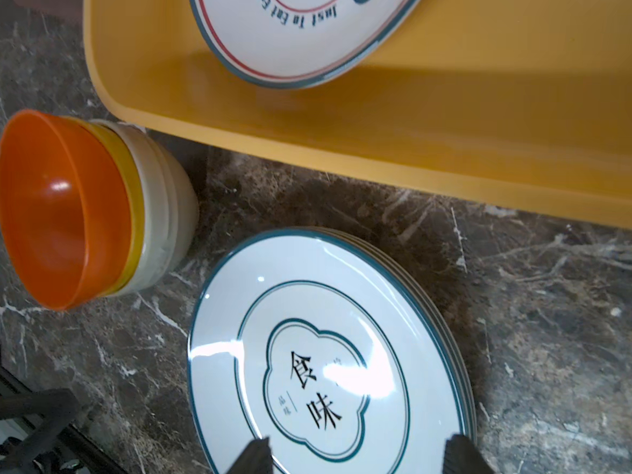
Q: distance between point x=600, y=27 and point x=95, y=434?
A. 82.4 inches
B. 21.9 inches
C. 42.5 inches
B
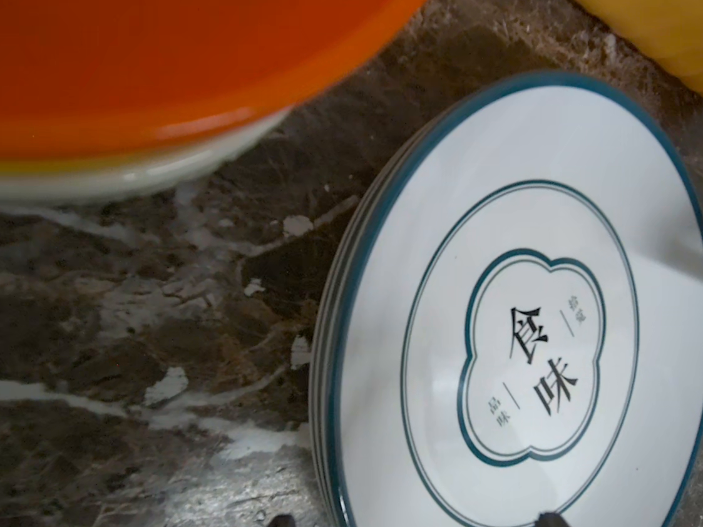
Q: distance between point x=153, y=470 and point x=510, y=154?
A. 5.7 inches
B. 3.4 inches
A
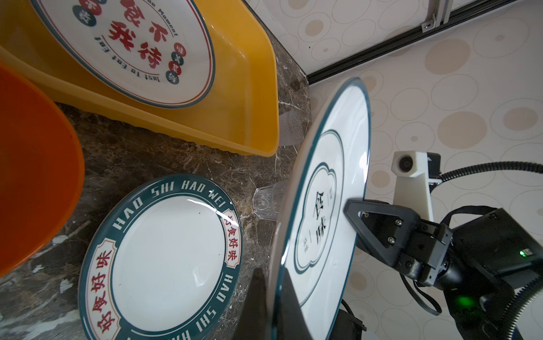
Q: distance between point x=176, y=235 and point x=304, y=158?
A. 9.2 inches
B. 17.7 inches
A
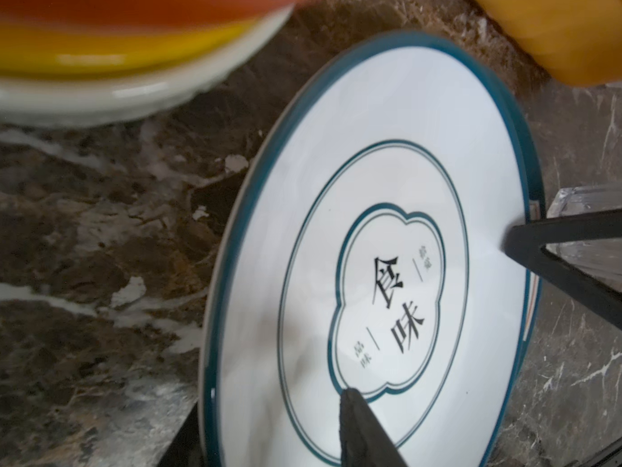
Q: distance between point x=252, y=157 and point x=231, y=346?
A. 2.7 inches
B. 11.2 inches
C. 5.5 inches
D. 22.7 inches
A
